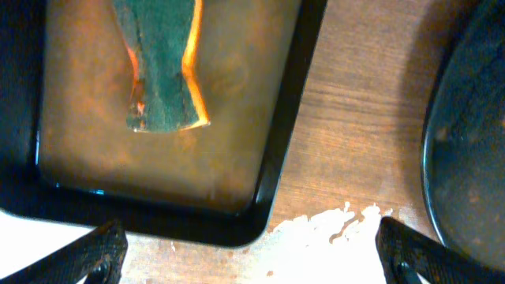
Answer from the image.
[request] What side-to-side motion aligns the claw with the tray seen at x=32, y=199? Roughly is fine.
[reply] Left by 16 cm.
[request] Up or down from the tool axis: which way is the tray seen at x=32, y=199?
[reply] Down.
